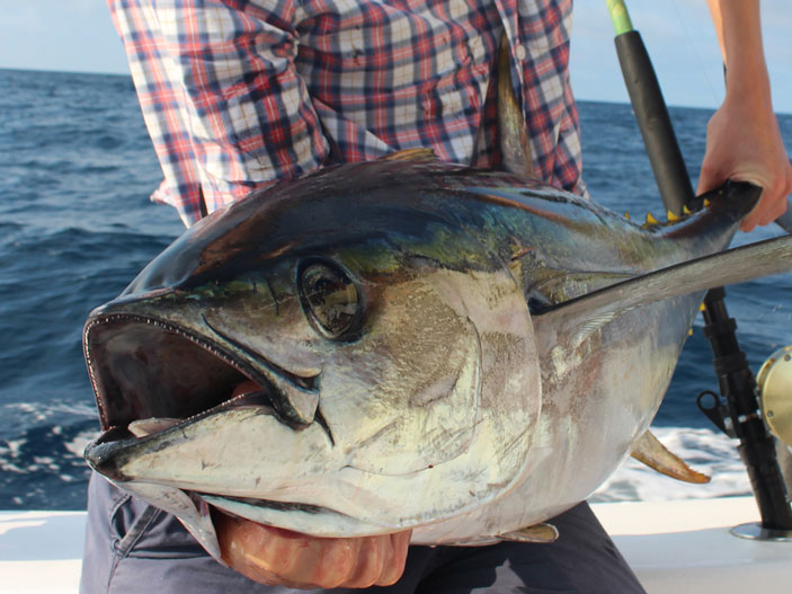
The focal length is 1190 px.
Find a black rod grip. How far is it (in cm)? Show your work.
Position in the image: (655, 122)
Opposite edges: (625, 34), (682, 207)
Size in pixels = sqrt((682 - 625)**2 + (207 - 34)**2) = 182 px
Actual size ~ 19.6 cm
Distance = focal length * actual size / size in pixels = 1190 * 19.6 / 182 = 128.2 cm
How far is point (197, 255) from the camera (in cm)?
63.4
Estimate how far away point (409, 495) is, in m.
0.63
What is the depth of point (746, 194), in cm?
105.6
